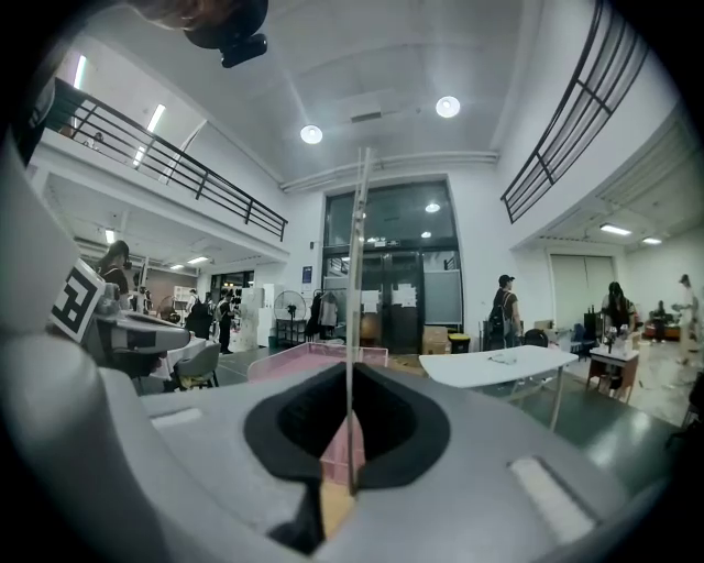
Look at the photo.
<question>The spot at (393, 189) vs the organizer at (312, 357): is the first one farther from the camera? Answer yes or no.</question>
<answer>yes</answer>
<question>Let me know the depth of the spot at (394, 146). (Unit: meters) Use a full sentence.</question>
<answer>Measured from the camera, the spot at (394, 146) is 3.417 meters away.</answer>
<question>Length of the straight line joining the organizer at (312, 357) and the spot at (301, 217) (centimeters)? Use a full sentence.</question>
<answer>The real-world distance between the organizer at (312, 357) and the spot at (301, 217) is approximately 471.3 centimeters.</answer>
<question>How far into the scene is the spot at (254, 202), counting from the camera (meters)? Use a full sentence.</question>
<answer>The distance between the lens and the spot at (254, 202) is 3.507 meters.</answer>
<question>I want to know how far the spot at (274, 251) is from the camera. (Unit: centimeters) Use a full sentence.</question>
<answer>The spot at (274, 251) has a depth from the camera of 408.3 centimeters.</answer>
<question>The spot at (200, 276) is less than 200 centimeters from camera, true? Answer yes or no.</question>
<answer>no</answer>
